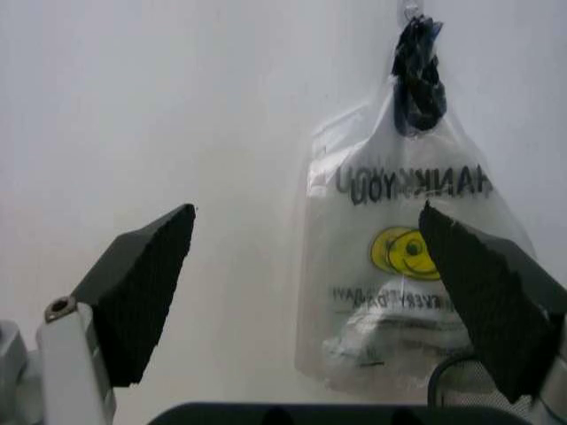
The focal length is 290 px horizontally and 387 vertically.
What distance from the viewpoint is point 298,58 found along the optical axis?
0.427 metres

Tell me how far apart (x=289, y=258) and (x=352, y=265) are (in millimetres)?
102

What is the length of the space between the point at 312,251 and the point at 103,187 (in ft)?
1.079

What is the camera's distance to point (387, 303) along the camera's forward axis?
45.0 cm

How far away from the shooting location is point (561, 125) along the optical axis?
48.0 cm

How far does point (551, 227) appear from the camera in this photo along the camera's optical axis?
51.2 centimetres

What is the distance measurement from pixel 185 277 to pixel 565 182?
668 millimetres

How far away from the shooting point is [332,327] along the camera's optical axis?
45.9 centimetres

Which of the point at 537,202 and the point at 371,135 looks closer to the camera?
the point at 371,135

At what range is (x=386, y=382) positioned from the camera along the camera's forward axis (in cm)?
46.1

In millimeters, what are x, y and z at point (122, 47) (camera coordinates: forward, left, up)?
(405, 227, 177)

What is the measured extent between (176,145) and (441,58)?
42.4cm

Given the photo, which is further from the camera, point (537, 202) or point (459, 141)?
point (537, 202)

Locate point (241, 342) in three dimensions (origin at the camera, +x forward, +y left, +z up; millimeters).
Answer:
(498, 70, -169)

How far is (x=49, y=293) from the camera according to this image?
0.458 m

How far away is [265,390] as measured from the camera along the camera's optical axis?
20.40 inches
